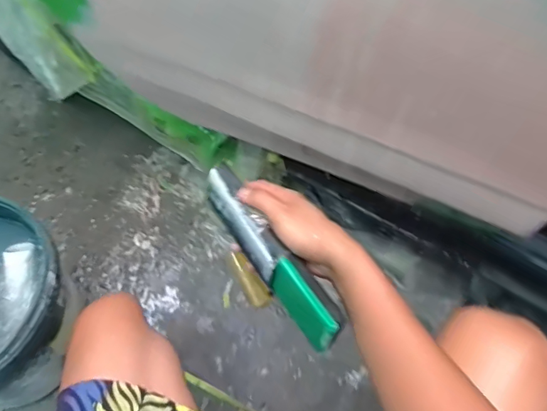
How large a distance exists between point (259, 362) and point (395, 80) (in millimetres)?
630

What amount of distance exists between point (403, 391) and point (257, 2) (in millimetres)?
652

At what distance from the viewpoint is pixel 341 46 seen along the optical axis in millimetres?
495

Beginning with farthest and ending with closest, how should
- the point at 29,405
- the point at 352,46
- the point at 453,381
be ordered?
1. the point at 29,405
2. the point at 352,46
3. the point at 453,381

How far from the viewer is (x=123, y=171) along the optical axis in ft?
3.607

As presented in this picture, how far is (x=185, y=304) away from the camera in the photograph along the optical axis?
953mm

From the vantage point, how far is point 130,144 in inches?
43.47

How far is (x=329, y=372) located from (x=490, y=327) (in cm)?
45.3

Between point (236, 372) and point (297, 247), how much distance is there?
1.722ft

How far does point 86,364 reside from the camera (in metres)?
0.628

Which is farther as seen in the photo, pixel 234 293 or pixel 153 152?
pixel 153 152

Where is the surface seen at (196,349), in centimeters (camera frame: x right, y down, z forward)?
(-15.8, 28.7, 91.5)

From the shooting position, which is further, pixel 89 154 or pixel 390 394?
pixel 89 154

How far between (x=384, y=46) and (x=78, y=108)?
891 millimetres

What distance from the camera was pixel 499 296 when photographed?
1.053 m

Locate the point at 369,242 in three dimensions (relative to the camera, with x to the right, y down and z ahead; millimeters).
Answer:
(217, 81, 1069)

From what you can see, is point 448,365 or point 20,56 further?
point 20,56

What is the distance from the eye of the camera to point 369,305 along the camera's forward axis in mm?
457

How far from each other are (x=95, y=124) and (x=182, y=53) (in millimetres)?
433

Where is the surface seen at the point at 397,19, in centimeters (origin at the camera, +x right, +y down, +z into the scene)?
(12.2, -18.5, 44.5)

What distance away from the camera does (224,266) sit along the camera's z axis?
986mm

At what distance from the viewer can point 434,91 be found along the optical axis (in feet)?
1.657

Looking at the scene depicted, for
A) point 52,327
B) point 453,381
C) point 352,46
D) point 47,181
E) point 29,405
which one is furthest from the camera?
point 47,181
